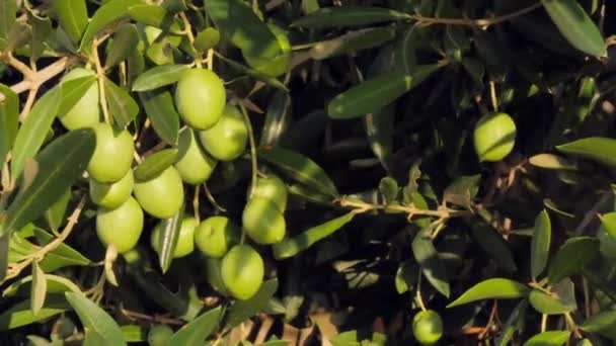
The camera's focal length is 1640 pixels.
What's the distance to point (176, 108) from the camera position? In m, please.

Roughly 0.643 metres from the viewpoint.

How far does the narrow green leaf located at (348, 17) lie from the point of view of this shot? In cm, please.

The narrow green leaf located at (348, 17) sits about 67.7 centimetres away.

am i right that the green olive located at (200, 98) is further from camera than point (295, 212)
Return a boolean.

False

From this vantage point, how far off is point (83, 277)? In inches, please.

About 31.3 inches from the camera.

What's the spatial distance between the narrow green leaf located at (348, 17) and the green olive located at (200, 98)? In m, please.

Looks like 0.085 metres.

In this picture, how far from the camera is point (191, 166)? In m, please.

That's 0.666 metres.

